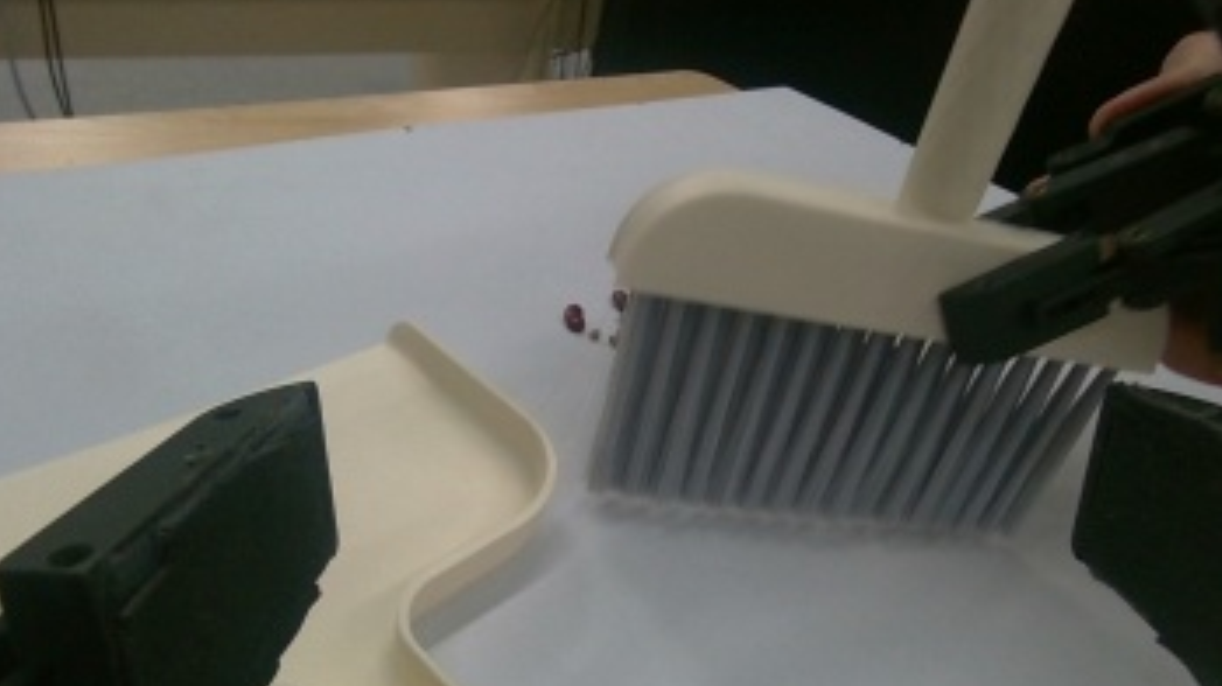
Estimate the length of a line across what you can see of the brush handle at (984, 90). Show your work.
Real size ≈ 2.0 cm
Edge pixels: (944, 72), (1020, 107)
Apparent size = sqrt((1020 - 944)^2 + (107 - 72)^2) = 84 px
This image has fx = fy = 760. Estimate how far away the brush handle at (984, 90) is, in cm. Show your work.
Distance = focal length * real size / apparent size = 760 * 2.0 / 84 = 18.1 cm
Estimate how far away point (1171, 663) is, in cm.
23.7
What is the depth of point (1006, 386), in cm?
22.2
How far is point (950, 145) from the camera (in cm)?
18.5
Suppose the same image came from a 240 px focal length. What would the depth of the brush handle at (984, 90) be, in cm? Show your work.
Distance = focal length * real size / apparent size = 240 * 2.0 / 84 = 5.7 cm
